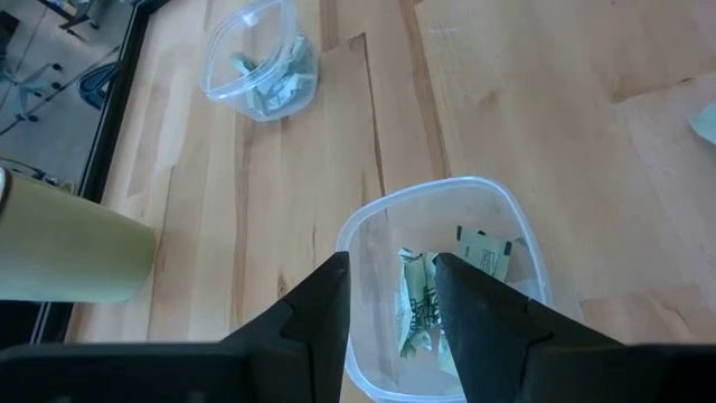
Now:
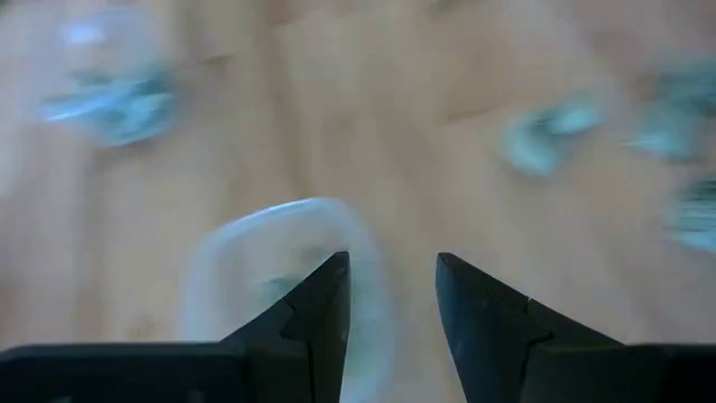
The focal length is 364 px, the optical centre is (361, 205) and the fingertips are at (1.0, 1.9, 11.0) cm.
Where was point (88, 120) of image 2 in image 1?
[242, 98]
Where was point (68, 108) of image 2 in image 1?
[226, 87]
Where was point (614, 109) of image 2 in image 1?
out of view
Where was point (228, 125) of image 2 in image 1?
[366, 103]
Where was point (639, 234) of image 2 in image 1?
out of view
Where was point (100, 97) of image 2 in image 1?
[252, 78]
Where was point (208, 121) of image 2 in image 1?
[346, 99]
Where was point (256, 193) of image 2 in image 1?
[398, 167]
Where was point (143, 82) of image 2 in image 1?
[288, 62]
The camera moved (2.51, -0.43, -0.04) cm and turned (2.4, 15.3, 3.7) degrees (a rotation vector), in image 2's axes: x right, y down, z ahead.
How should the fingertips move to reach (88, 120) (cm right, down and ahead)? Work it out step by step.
Same point in image 1: (242, 98)
Lens distortion: small, but there's too little parallax to triangulate reliably
Depth by eye: about 25.2 cm
Right of the camera: about -19.2 cm
Down from the camera: about -6.0 cm
From the fingertips = (right, down, depth) - fingertips = (-19.2, -6.0, 25.2) - (1.0, 1.9, 11.0) = (-20.2, -7.9, 14.2) cm
Between the fingers? no
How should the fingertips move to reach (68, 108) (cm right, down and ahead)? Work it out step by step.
Same point in image 1: (226, 87)
Lens distortion: small, but there's too little parallax to triangulate reliably
Depth by eye: about 23.2 cm
Right of the camera: about -18.9 cm
Down from the camera: about -6.3 cm
From the fingertips = (right, down, depth) - fingertips = (-18.9, -6.3, 23.2) - (1.0, 1.9, 11.0) = (-19.9, -8.2, 12.2) cm
Between the fingers? no
